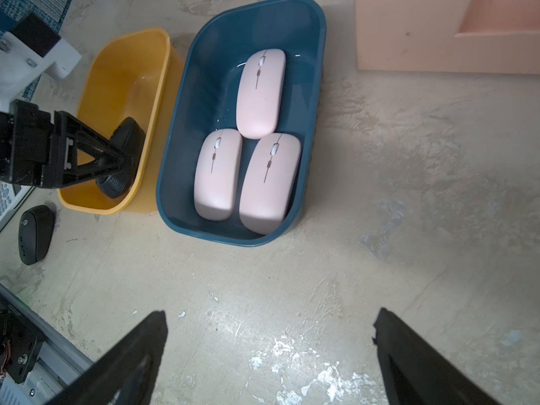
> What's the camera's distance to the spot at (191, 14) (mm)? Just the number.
395
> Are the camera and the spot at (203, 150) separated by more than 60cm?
no
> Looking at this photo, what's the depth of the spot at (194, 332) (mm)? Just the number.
275
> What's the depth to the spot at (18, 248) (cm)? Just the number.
43.9
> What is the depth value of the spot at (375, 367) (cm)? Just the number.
20.6
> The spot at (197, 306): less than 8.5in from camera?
no
